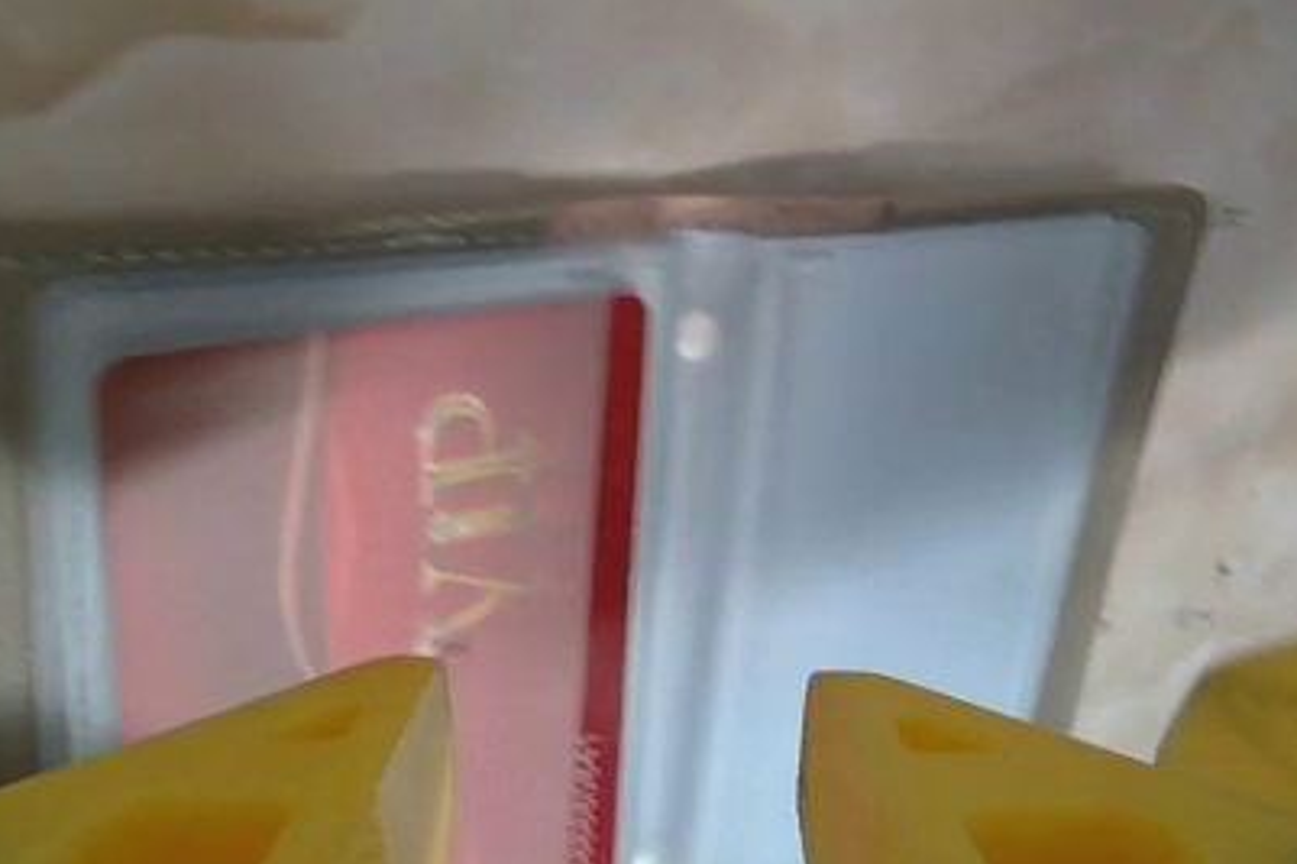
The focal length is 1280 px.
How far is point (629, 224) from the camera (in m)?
0.134
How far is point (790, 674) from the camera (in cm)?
16.0
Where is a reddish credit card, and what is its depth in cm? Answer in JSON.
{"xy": [392, 487], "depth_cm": 12.4}
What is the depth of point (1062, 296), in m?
0.165
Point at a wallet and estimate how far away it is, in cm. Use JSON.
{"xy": [658, 454], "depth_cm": 14.0}
